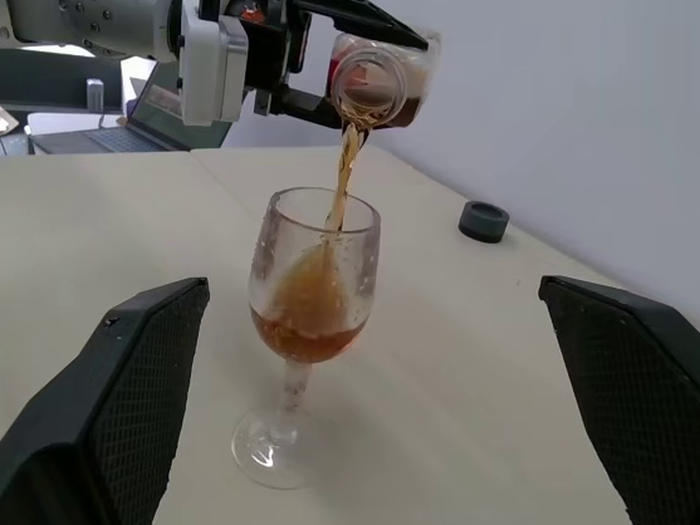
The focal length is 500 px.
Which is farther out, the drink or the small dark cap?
the small dark cap

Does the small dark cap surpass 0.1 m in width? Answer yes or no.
no

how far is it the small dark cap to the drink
about 0.440 m

